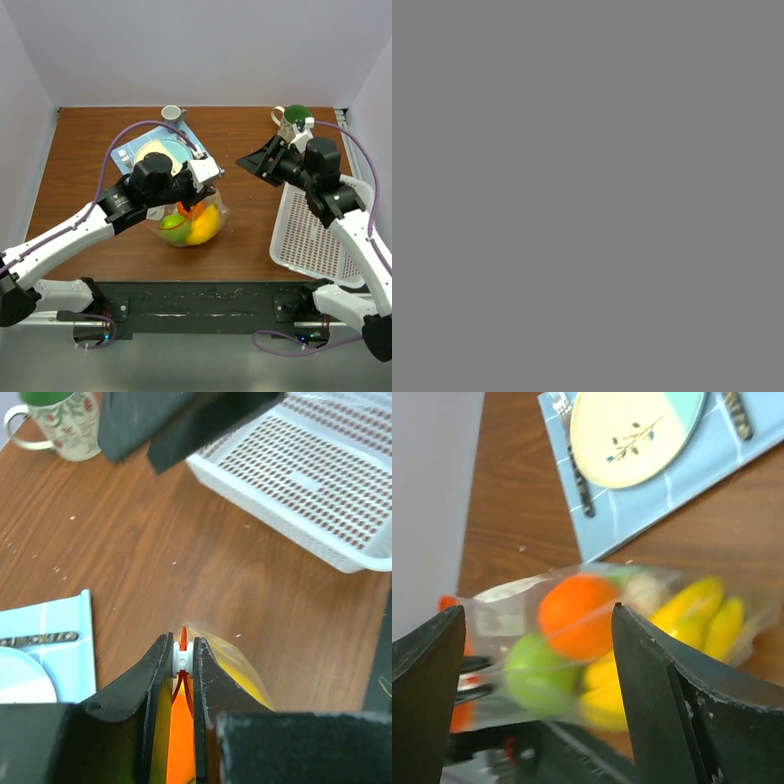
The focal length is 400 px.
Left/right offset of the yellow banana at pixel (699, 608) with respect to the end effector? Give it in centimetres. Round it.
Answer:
Around 13 centimetres to the right.
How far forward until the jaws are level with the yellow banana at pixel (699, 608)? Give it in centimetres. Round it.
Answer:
The yellow banana at pixel (699, 608) is 10 centimetres ahead.
